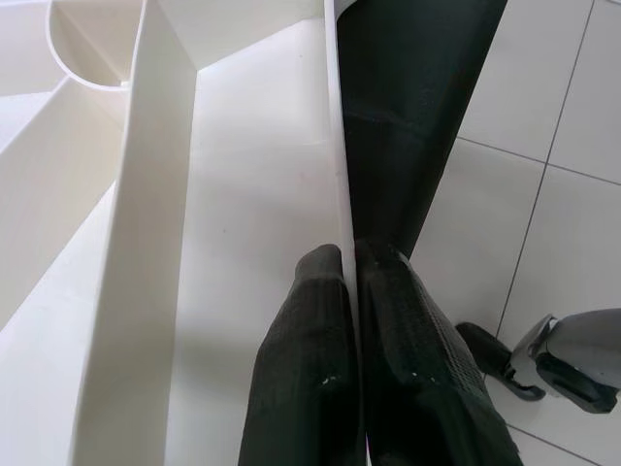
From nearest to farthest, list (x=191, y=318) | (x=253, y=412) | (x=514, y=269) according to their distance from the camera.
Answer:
(x=253, y=412) → (x=191, y=318) → (x=514, y=269)

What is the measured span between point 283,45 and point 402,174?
9.9 centimetres

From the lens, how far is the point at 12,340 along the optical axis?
0.623ft

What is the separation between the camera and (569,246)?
2.686 feet

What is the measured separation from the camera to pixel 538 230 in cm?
84.0

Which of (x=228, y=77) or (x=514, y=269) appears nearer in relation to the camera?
(x=228, y=77)

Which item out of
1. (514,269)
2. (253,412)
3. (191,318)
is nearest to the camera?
(253,412)

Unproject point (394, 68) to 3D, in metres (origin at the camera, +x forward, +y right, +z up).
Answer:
(0.182, 0.037, 0.074)

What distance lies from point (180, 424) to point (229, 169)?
107 mm

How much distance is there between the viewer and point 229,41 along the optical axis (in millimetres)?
209

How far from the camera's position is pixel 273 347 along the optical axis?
0.066 metres

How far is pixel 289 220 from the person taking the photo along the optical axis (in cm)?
16.5

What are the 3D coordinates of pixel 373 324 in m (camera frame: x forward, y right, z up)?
(0.067, 0.010, -0.016)

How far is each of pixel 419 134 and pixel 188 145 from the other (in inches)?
4.39

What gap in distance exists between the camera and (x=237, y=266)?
6.35 inches

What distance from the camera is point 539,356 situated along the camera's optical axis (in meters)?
0.559

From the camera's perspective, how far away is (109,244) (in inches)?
5.10

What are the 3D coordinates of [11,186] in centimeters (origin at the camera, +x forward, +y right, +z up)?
(17.8, -13.7, 1.9)

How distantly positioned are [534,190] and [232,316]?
87.8 centimetres

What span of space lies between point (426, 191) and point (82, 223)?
173 mm

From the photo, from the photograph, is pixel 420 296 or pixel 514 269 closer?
pixel 420 296

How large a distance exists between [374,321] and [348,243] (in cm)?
2.4
